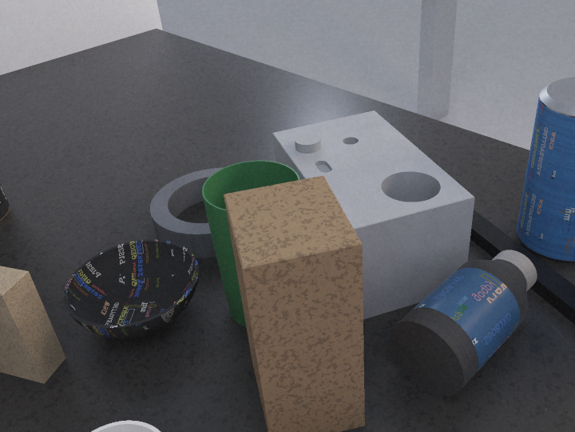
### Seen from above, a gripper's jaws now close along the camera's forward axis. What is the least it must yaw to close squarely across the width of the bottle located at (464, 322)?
44 degrees.

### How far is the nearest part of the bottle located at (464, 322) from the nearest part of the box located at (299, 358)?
2.9 cm.

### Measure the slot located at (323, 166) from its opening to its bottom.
0.4 cm.

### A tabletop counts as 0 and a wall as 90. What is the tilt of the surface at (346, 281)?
90 degrees.

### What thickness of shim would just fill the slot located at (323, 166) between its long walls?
0.9 cm.

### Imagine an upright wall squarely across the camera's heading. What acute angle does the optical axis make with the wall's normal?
34 degrees.

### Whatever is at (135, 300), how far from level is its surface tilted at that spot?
0 degrees.

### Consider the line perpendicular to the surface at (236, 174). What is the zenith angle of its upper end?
89 degrees.

